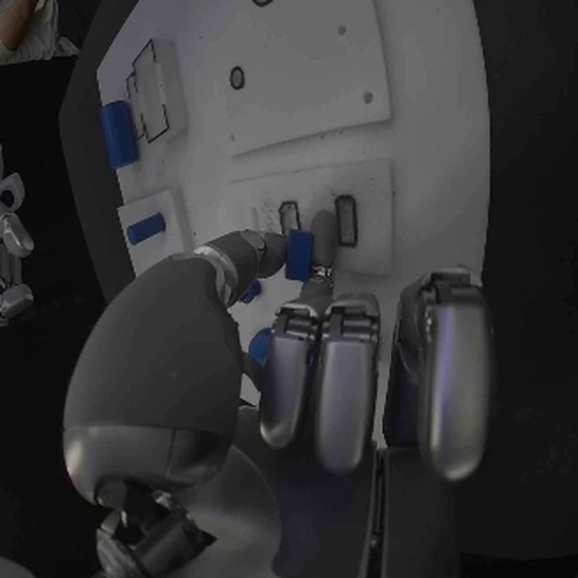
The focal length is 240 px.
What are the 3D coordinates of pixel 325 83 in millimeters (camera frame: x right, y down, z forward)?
(22, -86, 108)

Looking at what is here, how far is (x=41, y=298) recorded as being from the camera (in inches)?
34.53

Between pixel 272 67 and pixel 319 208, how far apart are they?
0.241ft

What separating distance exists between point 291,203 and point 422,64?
98 mm

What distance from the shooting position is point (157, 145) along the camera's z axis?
199 mm

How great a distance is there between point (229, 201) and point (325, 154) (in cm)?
7.7

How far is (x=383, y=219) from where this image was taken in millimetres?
122

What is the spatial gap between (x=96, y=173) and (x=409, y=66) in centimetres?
46.5

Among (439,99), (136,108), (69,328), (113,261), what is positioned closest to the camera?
(439,99)

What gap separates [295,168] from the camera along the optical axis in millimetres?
144

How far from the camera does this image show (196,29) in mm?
131

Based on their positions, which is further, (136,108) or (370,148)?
(136,108)

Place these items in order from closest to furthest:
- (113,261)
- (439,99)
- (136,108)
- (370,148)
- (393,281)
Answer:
(439,99) < (370,148) < (393,281) < (136,108) < (113,261)

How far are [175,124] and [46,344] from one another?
1.535m

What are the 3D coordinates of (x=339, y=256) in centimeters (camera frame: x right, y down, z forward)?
(3.1, -1.6, 14.5)

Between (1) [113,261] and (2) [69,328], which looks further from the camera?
(2) [69,328]

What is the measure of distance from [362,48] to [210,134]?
4.83 inches

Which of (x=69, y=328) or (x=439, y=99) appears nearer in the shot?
(x=439, y=99)

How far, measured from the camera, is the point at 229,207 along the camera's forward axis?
17.1cm

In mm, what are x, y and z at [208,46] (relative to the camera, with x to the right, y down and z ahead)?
(-51, -137, 126)

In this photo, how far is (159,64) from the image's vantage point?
138 millimetres

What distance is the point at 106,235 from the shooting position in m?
0.369

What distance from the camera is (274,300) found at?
0.650 feet
